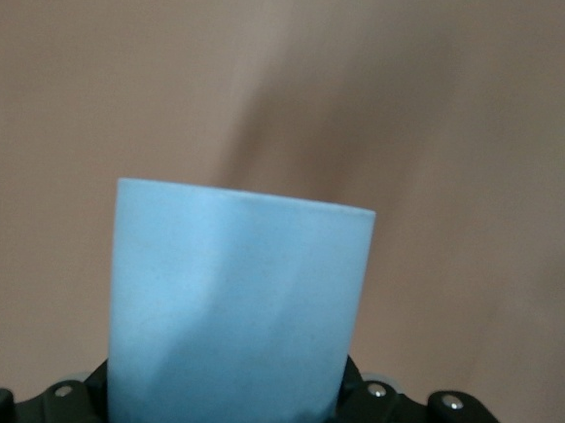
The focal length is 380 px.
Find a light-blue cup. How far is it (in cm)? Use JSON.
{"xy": [237, 284], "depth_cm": 8.1}
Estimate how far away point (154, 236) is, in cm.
8.2
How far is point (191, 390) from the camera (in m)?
0.085
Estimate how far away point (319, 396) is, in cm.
9.6
